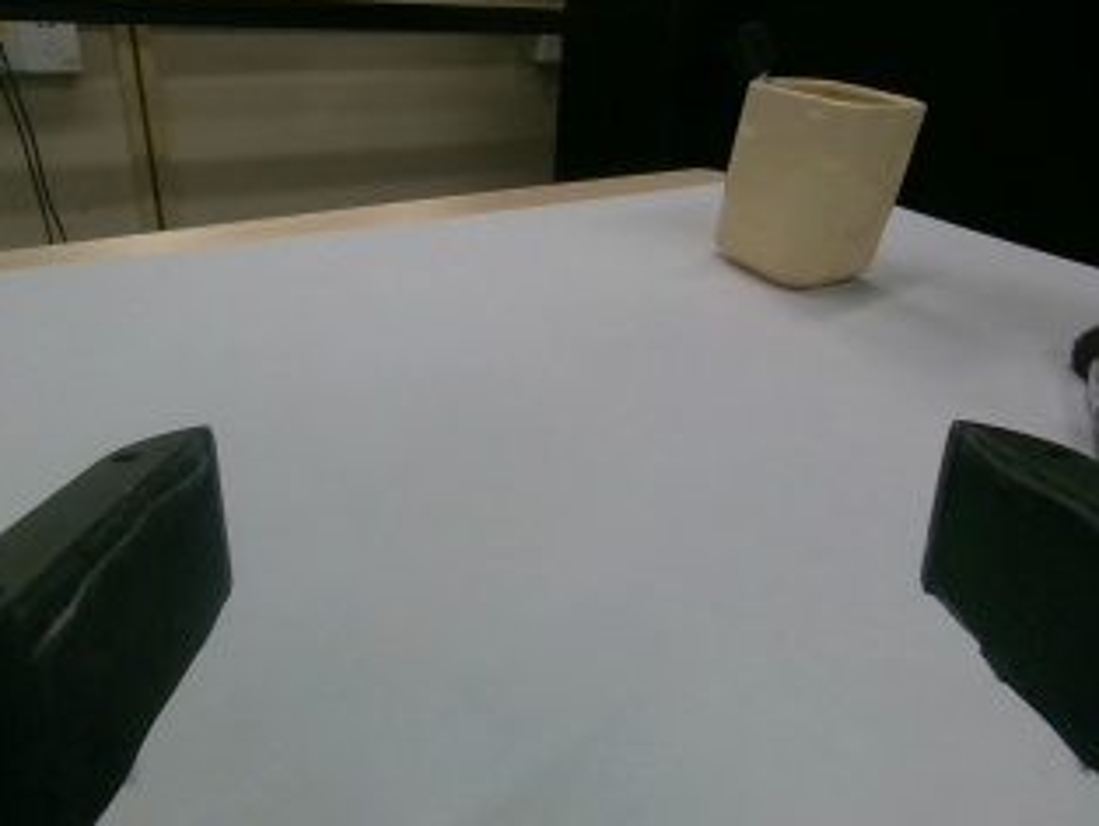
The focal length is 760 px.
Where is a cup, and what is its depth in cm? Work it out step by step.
Pixel: (827, 134)
Edge pixels: (733, 163), (892, 203)
Size in pixels = √((892 - 733)² + (203 - 163)²) = 164 px
Physical size ≈ 9.5 cm
Distance from the camera = focal length × physical size / size in pixels = 760 × 9.5 / 164 = 44.0 cm
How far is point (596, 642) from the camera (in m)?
0.214
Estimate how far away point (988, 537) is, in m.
0.083
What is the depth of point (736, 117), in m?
1.237
